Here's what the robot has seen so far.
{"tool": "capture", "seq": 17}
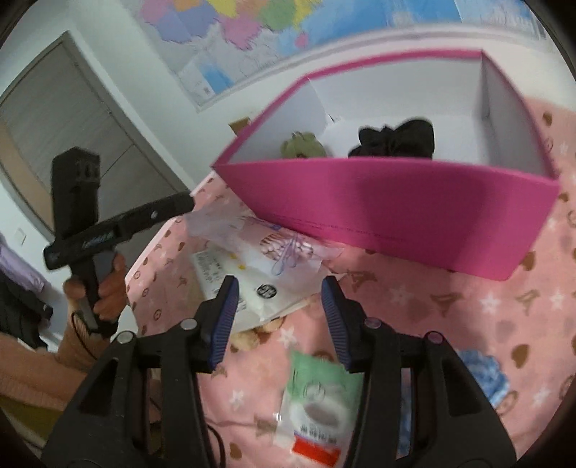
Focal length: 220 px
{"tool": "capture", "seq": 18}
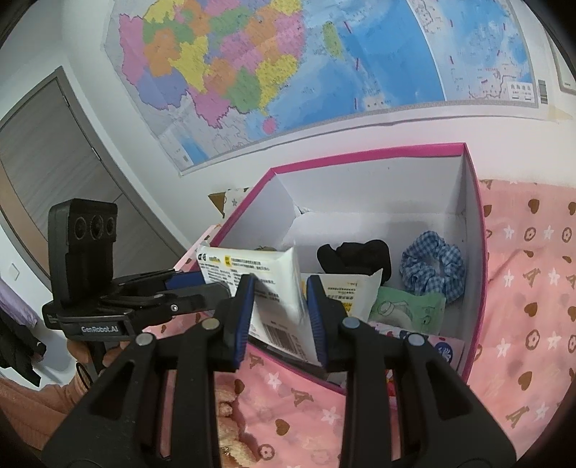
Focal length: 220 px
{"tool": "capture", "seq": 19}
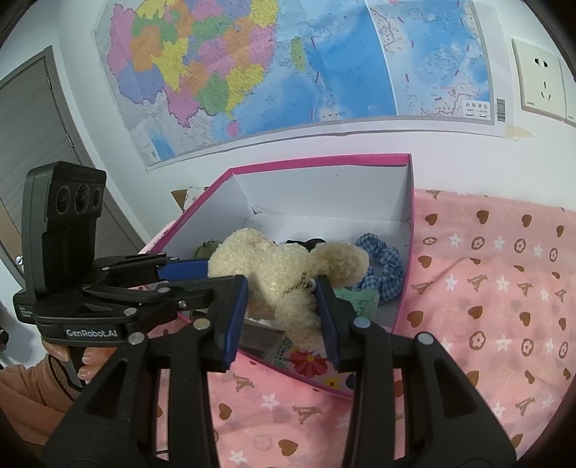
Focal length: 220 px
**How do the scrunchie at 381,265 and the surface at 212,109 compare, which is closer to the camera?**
The scrunchie at 381,265

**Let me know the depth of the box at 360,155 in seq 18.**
About 24.9 cm

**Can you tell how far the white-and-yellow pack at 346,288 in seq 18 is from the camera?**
About 18.9 cm

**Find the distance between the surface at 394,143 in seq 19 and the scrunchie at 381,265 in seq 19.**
About 15.6 cm

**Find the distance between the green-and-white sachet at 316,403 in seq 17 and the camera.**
About 9.9 cm

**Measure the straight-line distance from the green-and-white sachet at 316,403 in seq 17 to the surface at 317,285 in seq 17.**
About 9.7 cm

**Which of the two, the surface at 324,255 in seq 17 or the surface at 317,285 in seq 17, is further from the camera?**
The surface at 324,255 in seq 17

